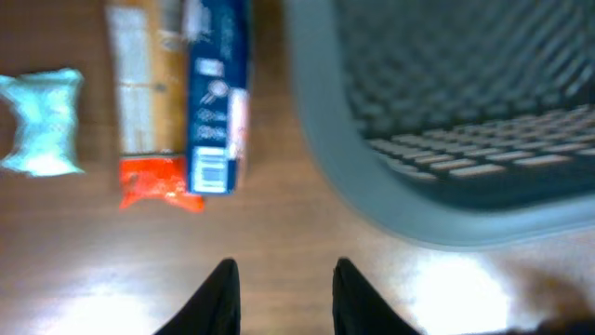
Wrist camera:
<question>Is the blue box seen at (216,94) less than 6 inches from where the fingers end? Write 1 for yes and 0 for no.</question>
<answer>0</answer>
